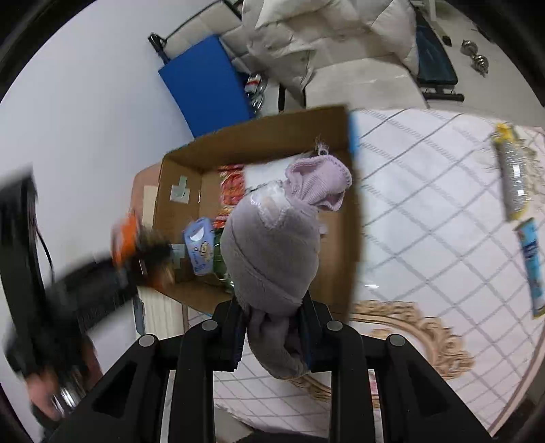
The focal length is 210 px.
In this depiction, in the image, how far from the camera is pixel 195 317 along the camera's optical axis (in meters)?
0.435

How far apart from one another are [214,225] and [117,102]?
2.187 feet

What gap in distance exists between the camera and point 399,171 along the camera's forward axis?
246mm

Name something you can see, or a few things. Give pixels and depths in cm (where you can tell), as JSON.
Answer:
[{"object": "blue tissue pack", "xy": [199, 245], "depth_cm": 37.7}, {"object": "dotted diamond cloth", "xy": [426, 211], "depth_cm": 22.7}, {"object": "box", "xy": [259, 136], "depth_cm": 26.7}, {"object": "blue tube", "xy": [531, 266]}]

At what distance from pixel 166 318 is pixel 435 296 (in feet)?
2.022

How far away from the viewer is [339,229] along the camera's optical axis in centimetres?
28.1

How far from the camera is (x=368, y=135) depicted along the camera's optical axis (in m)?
0.267

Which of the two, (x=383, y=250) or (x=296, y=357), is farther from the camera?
(x=383, y=250)

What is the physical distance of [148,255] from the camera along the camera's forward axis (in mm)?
154

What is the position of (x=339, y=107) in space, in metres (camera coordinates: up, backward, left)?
(0.128, -0.182, -0.070)

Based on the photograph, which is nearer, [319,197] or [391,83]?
[319,197]

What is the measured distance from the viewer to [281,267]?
80 millimetres

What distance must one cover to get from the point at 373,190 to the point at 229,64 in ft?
2.362

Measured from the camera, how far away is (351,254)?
270 millimetres

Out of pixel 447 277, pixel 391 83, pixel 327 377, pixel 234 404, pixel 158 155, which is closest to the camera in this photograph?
pixel 447 277

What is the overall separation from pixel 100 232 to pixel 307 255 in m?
0.740

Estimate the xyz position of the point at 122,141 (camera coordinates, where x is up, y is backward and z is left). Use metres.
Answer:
(0.324, -0.564, 0.536)

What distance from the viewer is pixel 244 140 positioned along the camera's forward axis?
279 millimetres
